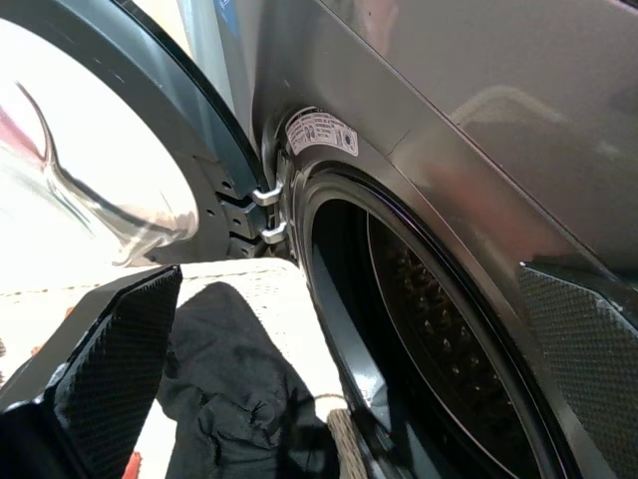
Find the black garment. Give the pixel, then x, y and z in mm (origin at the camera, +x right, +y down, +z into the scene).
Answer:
[230, 379], at (-84, 138, 383)

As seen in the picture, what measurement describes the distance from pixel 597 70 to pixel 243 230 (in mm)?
378

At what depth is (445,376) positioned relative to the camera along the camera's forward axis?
465 millimetres

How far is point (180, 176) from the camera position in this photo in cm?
39.5

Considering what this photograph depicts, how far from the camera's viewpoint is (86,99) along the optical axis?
1.131ft

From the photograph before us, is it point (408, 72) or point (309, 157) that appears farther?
point (309, 157)

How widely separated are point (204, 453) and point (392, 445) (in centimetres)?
19.2

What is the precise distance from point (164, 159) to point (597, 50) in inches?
14.41

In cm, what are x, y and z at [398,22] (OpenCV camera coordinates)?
(2.8, -7.3, 13.2)

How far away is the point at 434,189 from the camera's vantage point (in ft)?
0.530

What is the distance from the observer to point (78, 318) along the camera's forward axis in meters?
0.072

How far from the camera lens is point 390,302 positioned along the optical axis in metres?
0.485

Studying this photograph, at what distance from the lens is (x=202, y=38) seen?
0.340m

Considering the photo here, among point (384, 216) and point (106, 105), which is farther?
point (106, 105)

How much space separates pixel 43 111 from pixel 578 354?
443 mm

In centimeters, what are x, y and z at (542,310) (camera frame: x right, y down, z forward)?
(5.7, 1.8, 9.7)

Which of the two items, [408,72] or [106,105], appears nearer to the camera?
[408,72]

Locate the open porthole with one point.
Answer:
(430, 329)

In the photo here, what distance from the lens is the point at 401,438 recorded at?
1.358 ft
